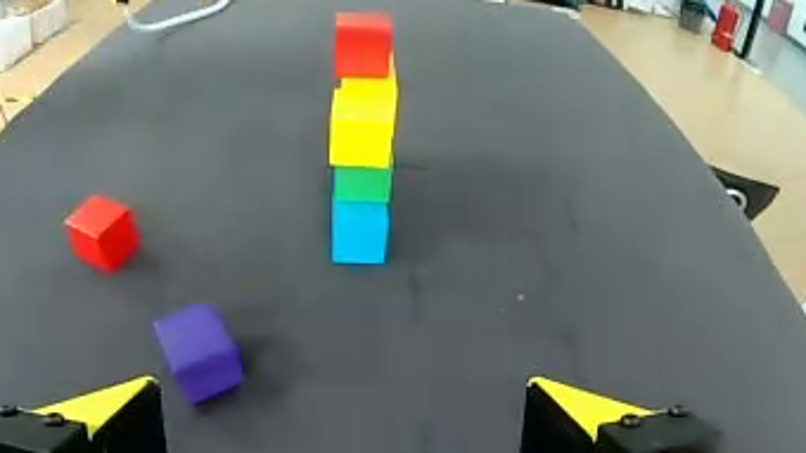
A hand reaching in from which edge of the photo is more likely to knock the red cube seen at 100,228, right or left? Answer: left
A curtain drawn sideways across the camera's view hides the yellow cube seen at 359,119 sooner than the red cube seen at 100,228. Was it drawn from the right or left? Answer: right
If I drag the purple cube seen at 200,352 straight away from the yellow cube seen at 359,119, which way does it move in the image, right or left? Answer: left
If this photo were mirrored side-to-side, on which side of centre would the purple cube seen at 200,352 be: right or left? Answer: right
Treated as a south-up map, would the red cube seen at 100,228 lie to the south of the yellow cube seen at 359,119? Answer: no
